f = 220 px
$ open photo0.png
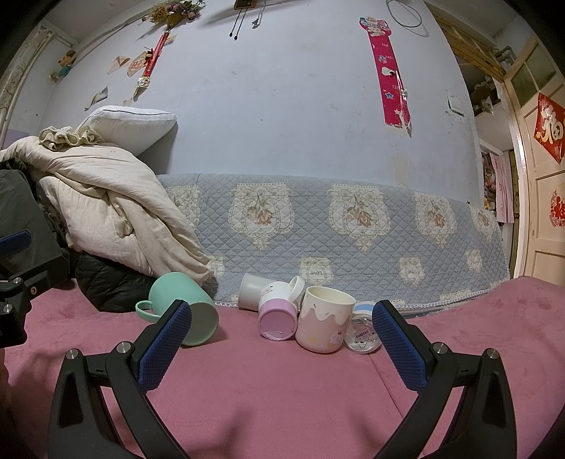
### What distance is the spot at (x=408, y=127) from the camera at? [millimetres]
659 mm

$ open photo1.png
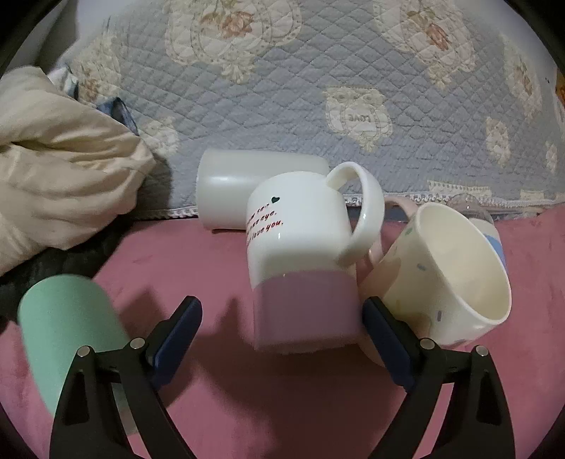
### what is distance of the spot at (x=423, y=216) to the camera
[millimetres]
100 mm

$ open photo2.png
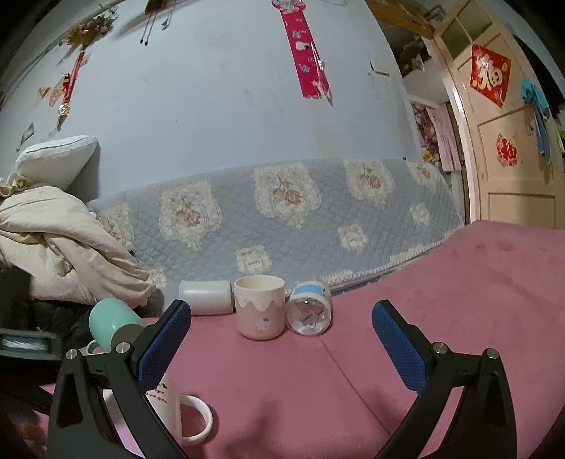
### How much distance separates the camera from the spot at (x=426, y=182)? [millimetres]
675 mm

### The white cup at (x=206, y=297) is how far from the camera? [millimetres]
399 mm

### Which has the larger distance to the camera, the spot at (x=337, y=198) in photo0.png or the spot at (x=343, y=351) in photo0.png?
The spot at (x=337, y=198) in photo0.png

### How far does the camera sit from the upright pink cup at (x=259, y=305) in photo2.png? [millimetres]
304 mm

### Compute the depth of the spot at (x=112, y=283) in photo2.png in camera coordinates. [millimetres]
330 mm

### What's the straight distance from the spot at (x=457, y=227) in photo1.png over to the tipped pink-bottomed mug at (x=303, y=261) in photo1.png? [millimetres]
97 mm

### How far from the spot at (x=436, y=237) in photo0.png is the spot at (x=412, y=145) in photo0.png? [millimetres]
362 mm

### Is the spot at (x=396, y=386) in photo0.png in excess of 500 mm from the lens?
No

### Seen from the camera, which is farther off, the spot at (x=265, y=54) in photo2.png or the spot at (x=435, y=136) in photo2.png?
The spot at (x=435, y=136) in photo2.png

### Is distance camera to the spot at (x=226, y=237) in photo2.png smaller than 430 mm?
No

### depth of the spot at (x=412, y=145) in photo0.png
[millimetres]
661 mm

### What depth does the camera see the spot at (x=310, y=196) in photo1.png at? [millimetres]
127 mm

